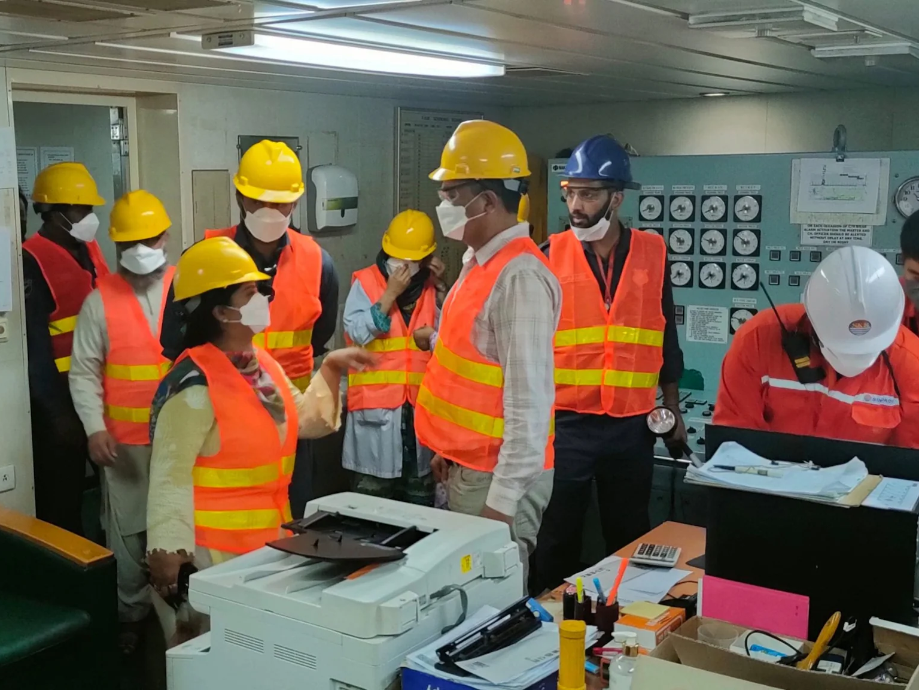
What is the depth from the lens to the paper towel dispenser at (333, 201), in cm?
459.8
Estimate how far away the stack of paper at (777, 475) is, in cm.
181.8
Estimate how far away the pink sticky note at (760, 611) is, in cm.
180.0
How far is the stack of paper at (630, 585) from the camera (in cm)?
221.1
